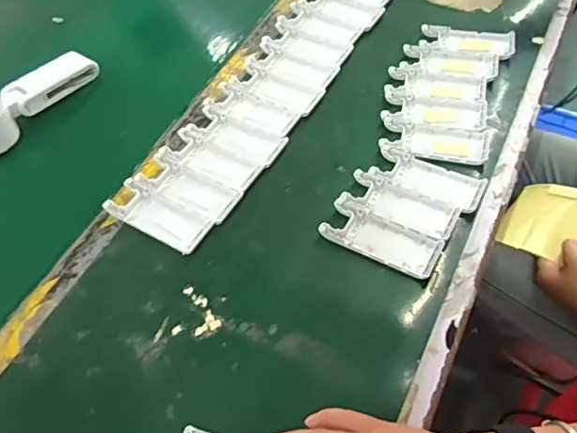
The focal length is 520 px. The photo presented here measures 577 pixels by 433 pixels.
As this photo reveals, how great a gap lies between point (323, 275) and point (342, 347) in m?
0.068

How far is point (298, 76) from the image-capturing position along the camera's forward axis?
59.6cm

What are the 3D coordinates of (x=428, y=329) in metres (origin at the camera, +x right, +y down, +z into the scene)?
(0.113, 0.091, 0.416)

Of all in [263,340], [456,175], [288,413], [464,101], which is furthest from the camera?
[464,101]

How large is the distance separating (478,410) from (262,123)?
860mm

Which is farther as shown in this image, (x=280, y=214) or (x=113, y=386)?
(x=280, y=214)

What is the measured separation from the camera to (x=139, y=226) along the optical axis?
19.83 inches

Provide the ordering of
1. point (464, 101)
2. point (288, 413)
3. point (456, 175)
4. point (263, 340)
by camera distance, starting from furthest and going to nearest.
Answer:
point (464, 101), point (456, 175), point (263, 340), point (288, 413)

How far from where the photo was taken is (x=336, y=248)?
1.542 ft

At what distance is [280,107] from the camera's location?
0.572m

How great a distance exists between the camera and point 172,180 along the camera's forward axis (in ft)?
1.731

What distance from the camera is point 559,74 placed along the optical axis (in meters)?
1.769

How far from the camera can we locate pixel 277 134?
547mm

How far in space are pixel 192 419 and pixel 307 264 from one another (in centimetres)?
15.5

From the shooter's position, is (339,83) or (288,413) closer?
(288,413)

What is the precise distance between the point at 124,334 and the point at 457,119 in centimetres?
37.9

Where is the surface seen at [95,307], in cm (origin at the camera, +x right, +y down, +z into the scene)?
(-16.6, 7.9, 47.0)

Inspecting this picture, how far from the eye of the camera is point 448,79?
57.0 cm

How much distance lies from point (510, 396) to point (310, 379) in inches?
34.33

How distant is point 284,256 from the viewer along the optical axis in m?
0.475

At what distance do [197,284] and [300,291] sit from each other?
0.301 ft

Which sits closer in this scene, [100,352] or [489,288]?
[100,352]

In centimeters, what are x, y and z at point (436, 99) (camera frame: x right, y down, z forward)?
(16.1, -12.7, 55.5)
